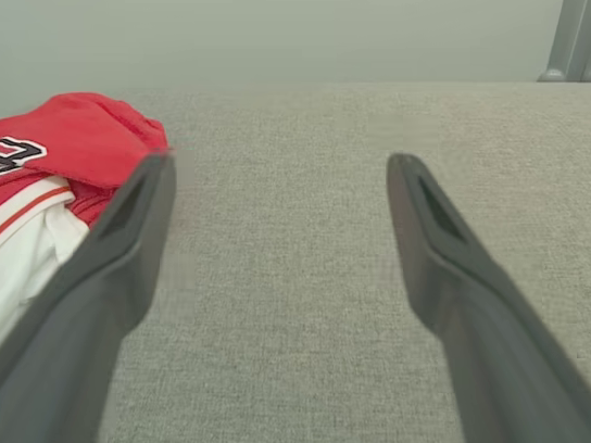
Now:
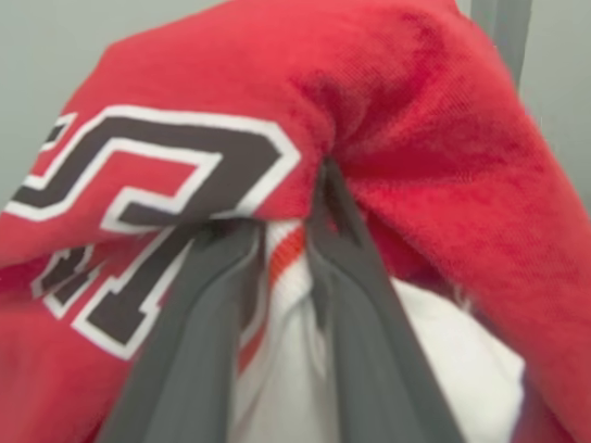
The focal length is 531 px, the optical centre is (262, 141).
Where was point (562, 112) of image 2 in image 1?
out of view
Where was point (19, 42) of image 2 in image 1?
out of view
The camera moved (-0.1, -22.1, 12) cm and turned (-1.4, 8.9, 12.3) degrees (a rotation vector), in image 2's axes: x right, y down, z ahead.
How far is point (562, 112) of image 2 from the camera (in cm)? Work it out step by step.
Match in image 1: out of view, so can't triangulate
Depth by eye ~ 67.9 cm
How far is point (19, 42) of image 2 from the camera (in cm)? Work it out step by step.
Match in image 1: out of view, so can't triangulate
Depth by eye ~ 51.1 cm
